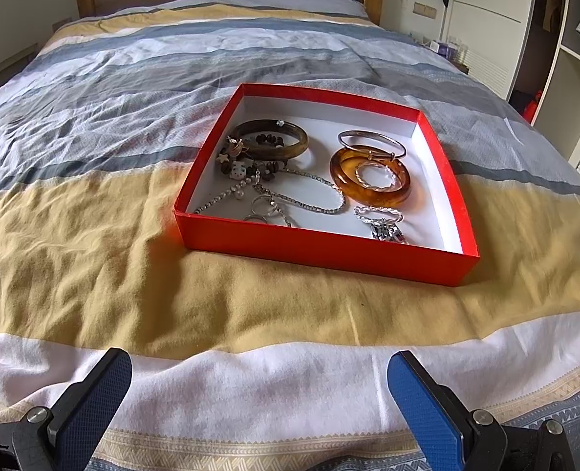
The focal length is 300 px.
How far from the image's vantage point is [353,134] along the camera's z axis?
30.5 centimetres

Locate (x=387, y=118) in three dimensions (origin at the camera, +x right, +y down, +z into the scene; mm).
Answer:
(111, -133, 312)

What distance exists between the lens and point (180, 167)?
0.249 meters

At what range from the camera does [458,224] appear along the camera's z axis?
0.209 m

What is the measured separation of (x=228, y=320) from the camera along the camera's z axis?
169 mm

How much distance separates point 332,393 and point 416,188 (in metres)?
0.204

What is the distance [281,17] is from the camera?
1.044m

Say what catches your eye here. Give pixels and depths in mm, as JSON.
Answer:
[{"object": "red box", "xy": [321, 251], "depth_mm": 183}]

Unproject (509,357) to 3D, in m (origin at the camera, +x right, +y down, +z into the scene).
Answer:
(0.140, 0.070, 0.140)

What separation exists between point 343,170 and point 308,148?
0.046 meters

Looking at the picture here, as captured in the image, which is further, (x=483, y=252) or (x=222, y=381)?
(x=483, y=252)

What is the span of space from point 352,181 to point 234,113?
138 millimetres

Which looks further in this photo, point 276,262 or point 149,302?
point 276,262

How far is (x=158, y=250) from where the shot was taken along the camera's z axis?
0.603 feet

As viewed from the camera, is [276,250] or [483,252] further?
[483,252]

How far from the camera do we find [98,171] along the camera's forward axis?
0.246 meters

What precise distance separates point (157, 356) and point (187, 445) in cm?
5.4

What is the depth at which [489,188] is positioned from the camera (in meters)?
0.272
